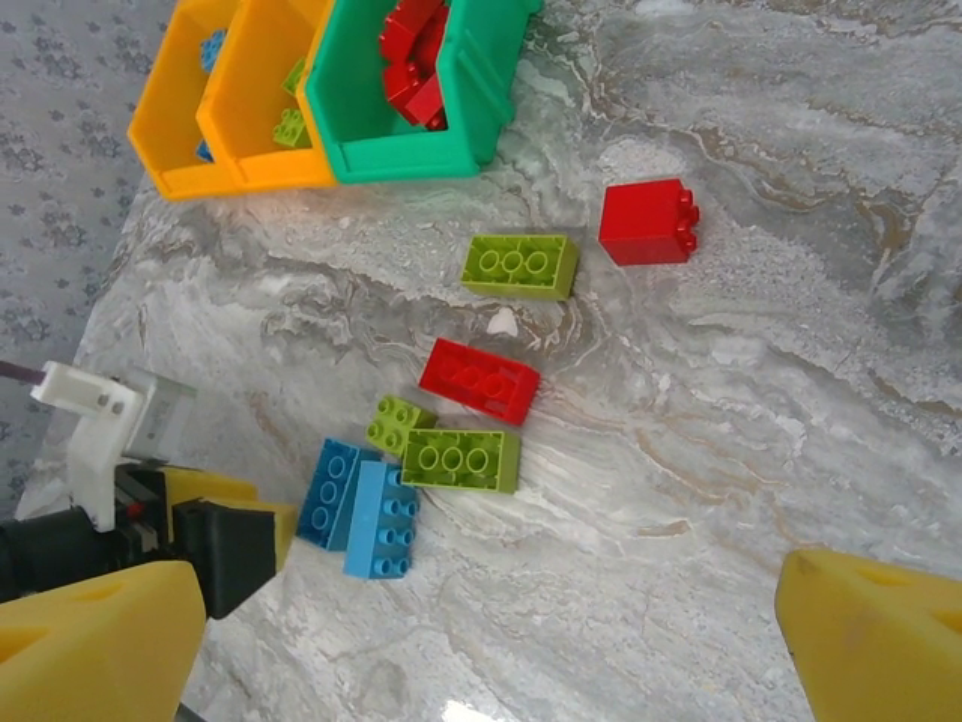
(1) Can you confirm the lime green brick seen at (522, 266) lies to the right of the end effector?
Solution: Yes.
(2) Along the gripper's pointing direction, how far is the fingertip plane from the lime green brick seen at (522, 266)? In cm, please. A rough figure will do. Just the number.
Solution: 26
